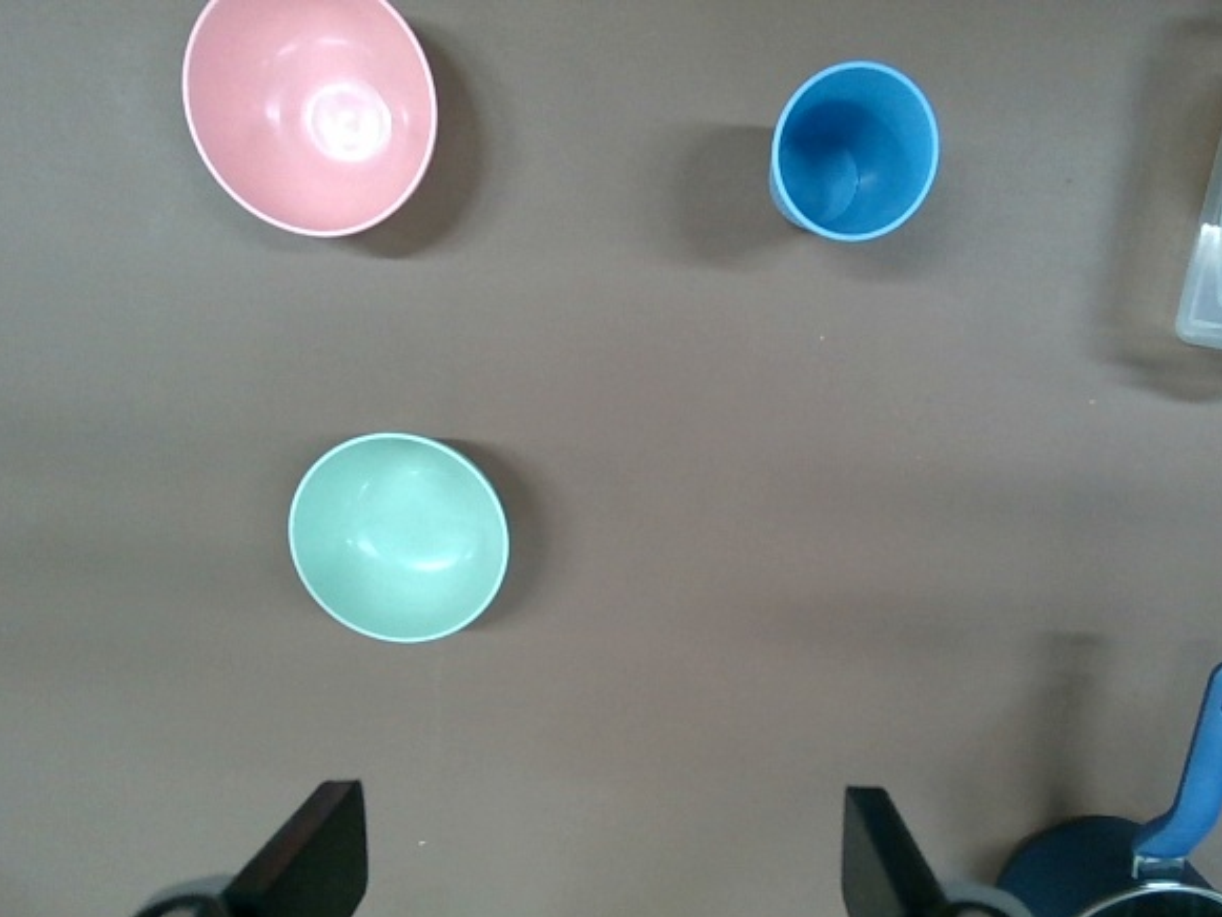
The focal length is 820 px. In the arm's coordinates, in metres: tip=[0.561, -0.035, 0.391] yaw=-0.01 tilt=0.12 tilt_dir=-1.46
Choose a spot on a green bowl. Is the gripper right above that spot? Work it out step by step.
Green bowl: pixel (396, 526)
Going straight down, the gripper lands at: (634, 459)
Error right in the image ≈ -0.162 m
Error up in the image ≈ -0.043 m
Image right, in the arm's axes = (cos(yaw), sin(yaw)) = (cos(-0.01), sin(-0.01)) = (1.000, -0.010)
Image up, in the arm's axes = (-sin(yaw), cos(yaw)) = (0.010, 1.000)
Move = error right × image right + error up × image up = -0.162 × (1.000, -0.010) + (-0.043) × (0.010, 1.000) = (-0.162, -0.041) m
Goal = tip + move = (0.561, -0.035) + (-0.162, -0.041) = (0.399, -0.076) m
Distance to move = √((-0.162)² + (-0.041)²) = 0.167 m
Lined up (within 0.02 m)? 0.167 ≥ 0.02, so no
